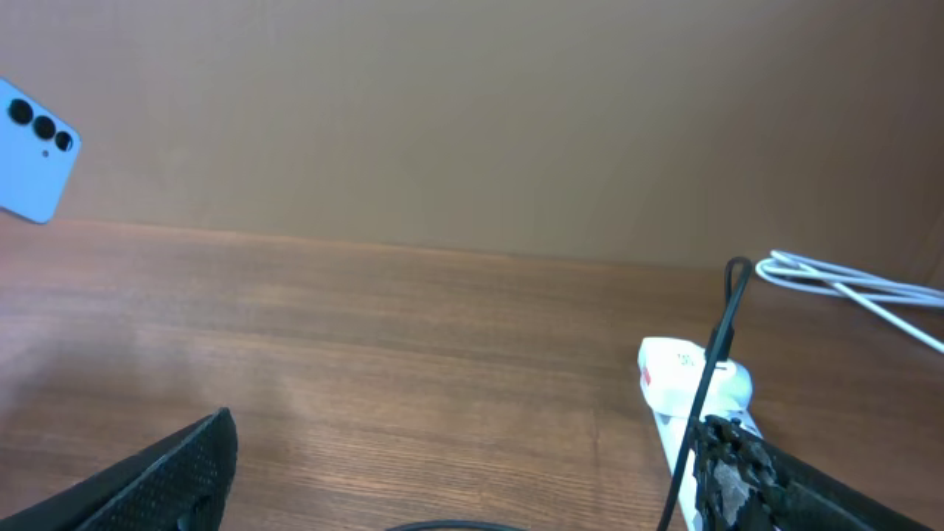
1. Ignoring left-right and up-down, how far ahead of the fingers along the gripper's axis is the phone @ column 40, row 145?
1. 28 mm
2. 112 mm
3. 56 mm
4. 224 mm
4.
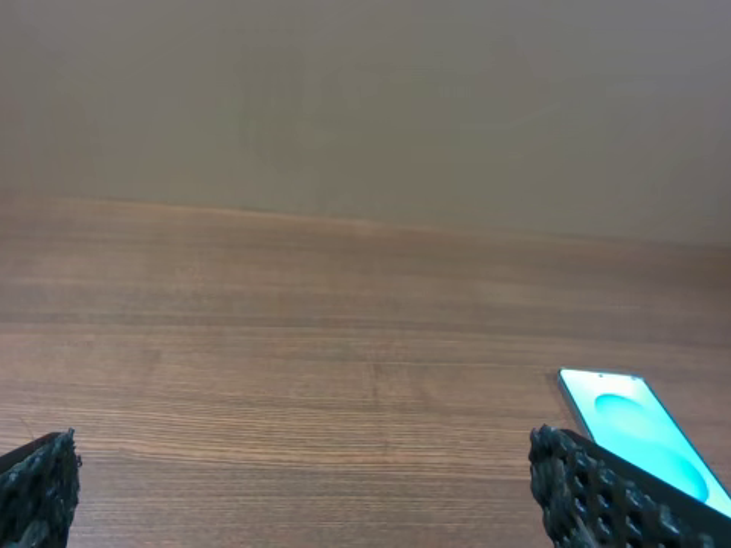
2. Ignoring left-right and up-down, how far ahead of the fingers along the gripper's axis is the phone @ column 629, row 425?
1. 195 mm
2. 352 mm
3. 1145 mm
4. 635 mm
1.
